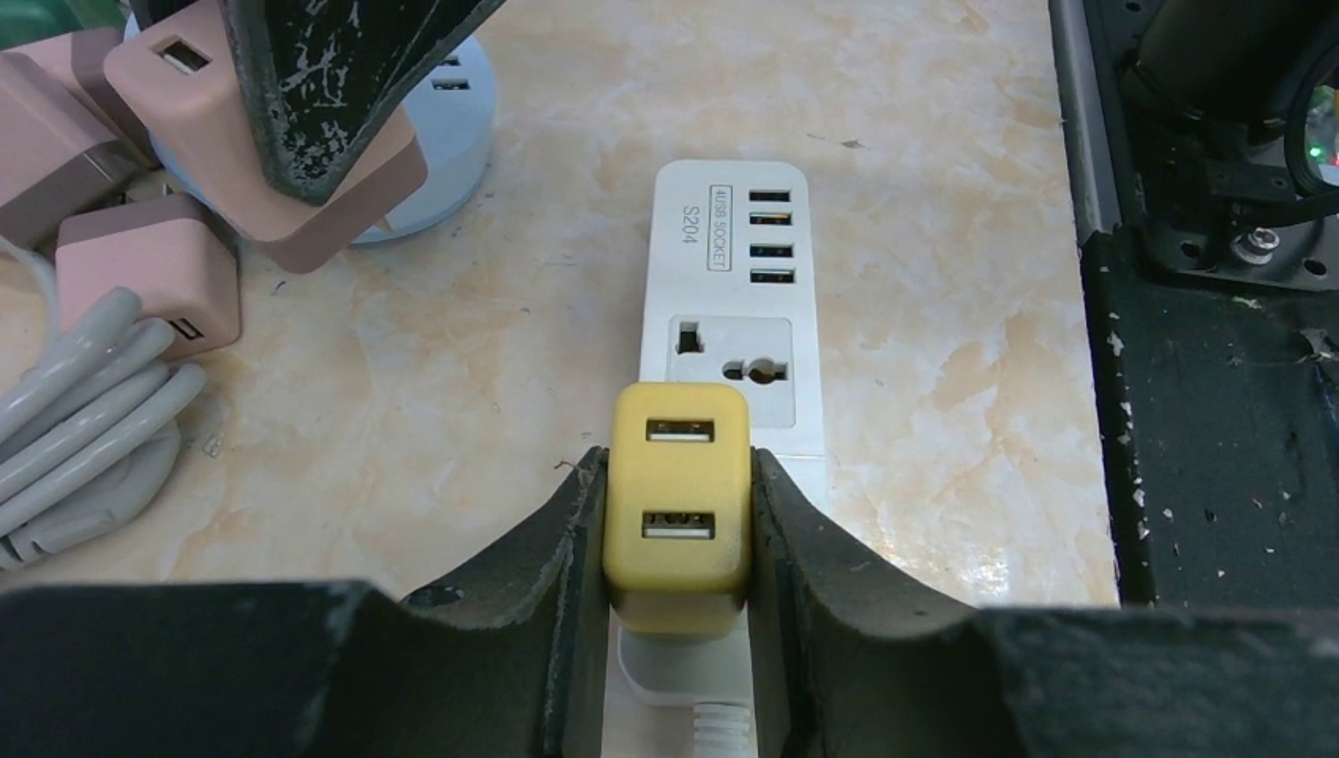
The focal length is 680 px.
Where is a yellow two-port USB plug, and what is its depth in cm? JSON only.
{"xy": [678, 506], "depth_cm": 11.6}
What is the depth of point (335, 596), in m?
0.03
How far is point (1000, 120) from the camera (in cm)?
27.9
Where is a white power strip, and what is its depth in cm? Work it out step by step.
Location: (742, 316)
Endpoints: (643, 332), (816, 325)
Size in the image = √((816 − 643)² + (332 − 325)²) = 173 px
Actual size ≈ 4.8 cm
Distance = focal length × actual size ÷ size in the image = 680 × 4.8 ÷ 173 = 18.9 cm
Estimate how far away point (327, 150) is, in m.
0.13
